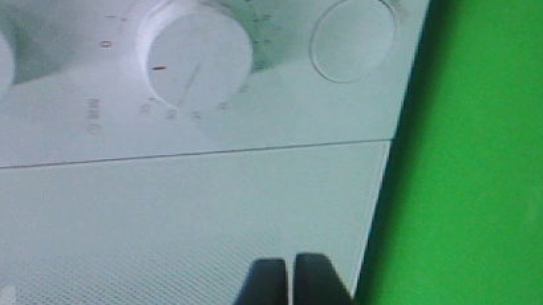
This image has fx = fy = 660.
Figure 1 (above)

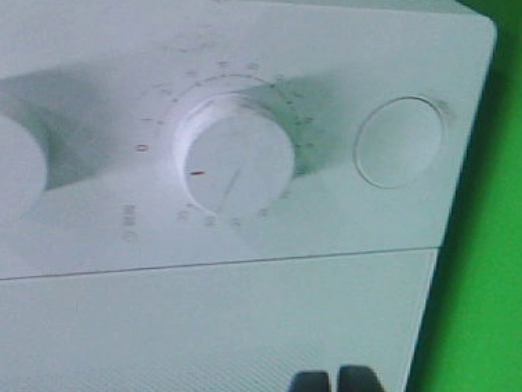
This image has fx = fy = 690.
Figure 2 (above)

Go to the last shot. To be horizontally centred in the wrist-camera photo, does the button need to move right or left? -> left
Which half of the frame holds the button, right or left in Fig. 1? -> right
